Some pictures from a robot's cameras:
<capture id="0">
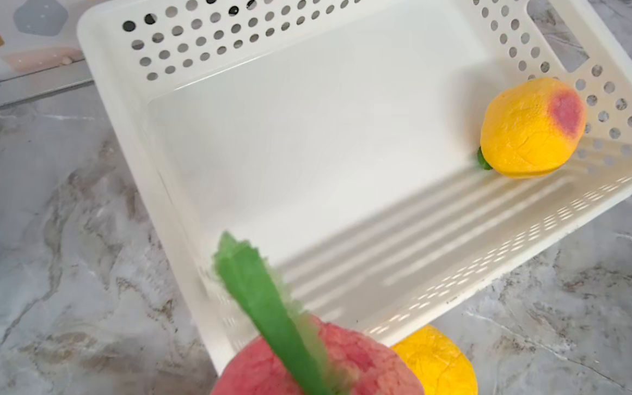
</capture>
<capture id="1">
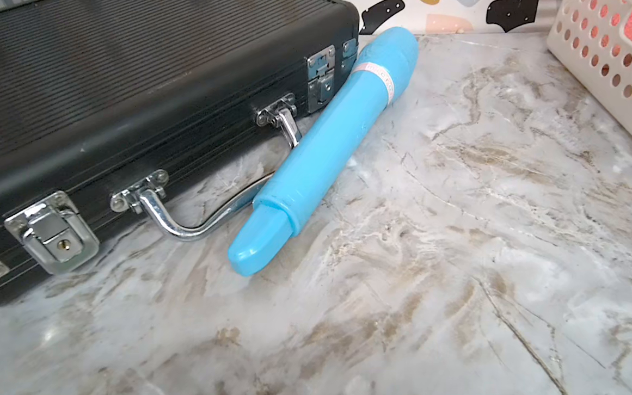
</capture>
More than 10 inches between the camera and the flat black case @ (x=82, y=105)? nope
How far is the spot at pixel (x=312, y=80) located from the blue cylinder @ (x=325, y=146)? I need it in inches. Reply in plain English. I get 2.6 inches.
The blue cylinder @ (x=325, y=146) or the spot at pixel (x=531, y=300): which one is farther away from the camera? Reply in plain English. My answer is the blue cylinder @ (x=325, y=146).
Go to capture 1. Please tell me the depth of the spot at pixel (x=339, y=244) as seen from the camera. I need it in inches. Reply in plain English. Its depth is about 8.6 inches.
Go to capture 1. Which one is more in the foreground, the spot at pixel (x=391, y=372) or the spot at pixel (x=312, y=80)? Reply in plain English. Closer: the spot at pixel (x=391, y=372)
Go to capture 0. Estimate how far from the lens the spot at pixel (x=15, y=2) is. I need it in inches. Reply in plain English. I'd say 11.1 inches.
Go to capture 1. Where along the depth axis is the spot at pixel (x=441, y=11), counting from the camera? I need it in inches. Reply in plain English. Maybe 16.8 inches.
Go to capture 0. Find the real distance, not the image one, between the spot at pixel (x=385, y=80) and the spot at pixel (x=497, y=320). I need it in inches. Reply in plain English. 8.4 inches or so.
